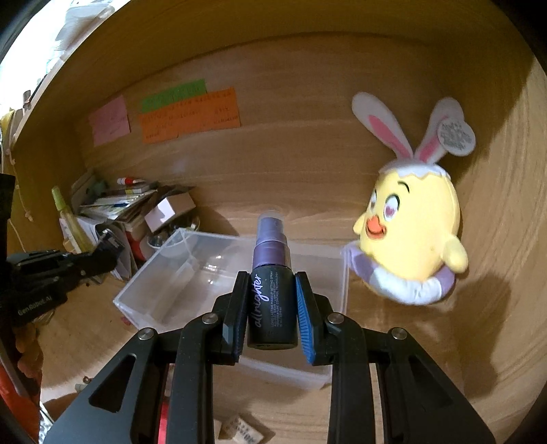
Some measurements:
At what distance from the camera does the surface at x=357, y=106 appear (centimetres)? Tell me briefly. Answer: Seen from the camera, the surface at x=357, y=106 lies at a depth of 23.5 cm.
At what distance from the camera does the surface at x=147, y=282 appear (centimetres)? Tell me briefly. Answer: Seen from the camera, the surface at x=147, y=282 lies at a depth of 25.2 cm.
At what distance from the camera does the surface at x=353, y=280 appear (centimetres)? Tell me briefly. Answer: Seen from the camera, the surface at x=353, y=280 lies at a depth of 29.2 cm.
